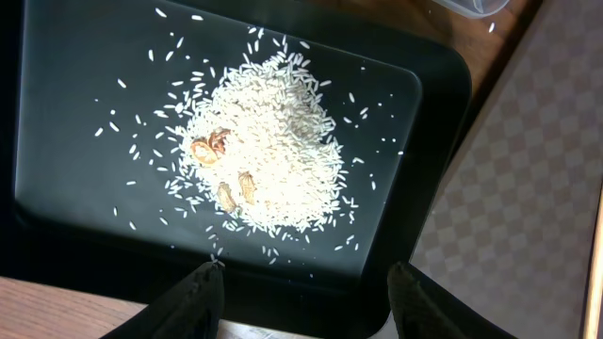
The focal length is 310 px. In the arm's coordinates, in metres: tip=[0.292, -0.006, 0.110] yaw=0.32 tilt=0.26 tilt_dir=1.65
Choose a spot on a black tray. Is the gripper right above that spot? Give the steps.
Black tray: pixel (76, 249)
Going straight down, the gripper lands at: (292, 187)
Offset right in the picture ≈ -0.146 m
Offset up in the picture ≈ -0.044 m
Picture right, in the arm's axes = (cos(yaw), sin(yaw)) = (cos(0.32), sin(0.32)) = (0.949, 0.315)
Picture up, in the arm's axes = (-sin(yaw), cos(yaw)) = (-0.315, 0.949)
Move = offset right × picture right + offset up × picture up = -0.146 × (0.949, 0.315) + (-0.044) × (-0.315, 0.949) = (-0.125, -0.088) m
Goal = tip + move = (0.292, -0.006) + (-0.125, -0.088) = (0.167, -0.094) m
Distance to move = √((-0.125)² + (-0.088)²) = 0.153 m
Lined up (within 0.02 m)? 0.153 ≥ 0.02, so no
